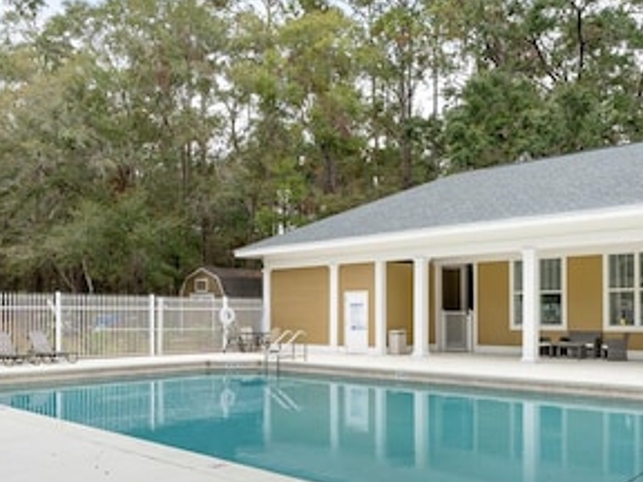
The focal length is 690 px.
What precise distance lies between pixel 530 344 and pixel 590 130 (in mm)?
13414

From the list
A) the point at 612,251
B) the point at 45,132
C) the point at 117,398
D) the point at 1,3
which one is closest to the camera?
the point at 1,3

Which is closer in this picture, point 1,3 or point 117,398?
point 1,3

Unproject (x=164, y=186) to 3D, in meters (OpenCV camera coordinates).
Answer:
(-6.38, -2.12, 29.50)

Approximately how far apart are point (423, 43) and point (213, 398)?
22418mm

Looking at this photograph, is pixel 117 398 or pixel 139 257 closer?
pixel 117 398

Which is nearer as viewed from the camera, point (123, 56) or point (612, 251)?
point (612, 251)

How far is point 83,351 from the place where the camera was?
16.8 metres

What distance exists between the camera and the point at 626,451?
686 centimetres

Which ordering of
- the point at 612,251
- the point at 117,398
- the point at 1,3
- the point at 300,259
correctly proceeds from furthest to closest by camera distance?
the point at 300,259 → the point at 612,251 → the point at 117,398 → the point at 1,3

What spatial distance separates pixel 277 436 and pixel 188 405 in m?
3.17

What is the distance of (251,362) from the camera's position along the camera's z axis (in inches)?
625

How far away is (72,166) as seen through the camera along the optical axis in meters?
27.4

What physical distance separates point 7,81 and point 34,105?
3252 millimetres

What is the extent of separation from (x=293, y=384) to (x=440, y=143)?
18.2 meters

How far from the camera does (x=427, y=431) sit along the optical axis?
836 cm

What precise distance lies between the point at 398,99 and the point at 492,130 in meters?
5.66

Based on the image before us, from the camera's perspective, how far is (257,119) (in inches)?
1201

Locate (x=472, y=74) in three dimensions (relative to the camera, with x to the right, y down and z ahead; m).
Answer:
(6.32, -6.77, 29.37)

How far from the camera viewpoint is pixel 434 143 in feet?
96.8

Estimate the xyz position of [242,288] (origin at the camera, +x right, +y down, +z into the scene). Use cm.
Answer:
(-255, 165, 2302)

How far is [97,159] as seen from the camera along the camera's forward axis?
87.5ft

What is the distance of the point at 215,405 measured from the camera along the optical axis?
35.9 feet
